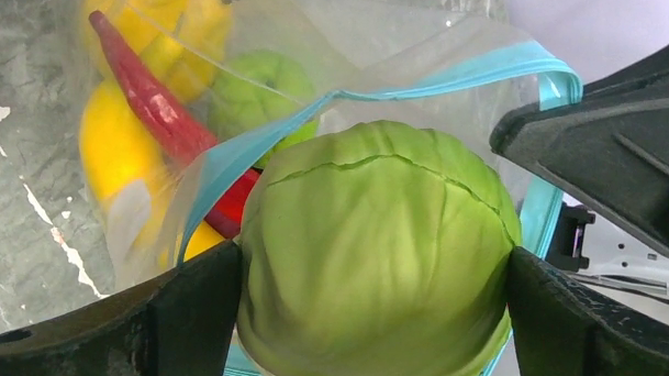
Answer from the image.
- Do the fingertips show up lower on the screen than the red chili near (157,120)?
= yes
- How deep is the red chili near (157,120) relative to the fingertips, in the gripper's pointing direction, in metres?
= 0.078
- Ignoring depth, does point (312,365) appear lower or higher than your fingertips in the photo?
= lower
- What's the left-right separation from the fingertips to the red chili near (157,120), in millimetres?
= 101 left
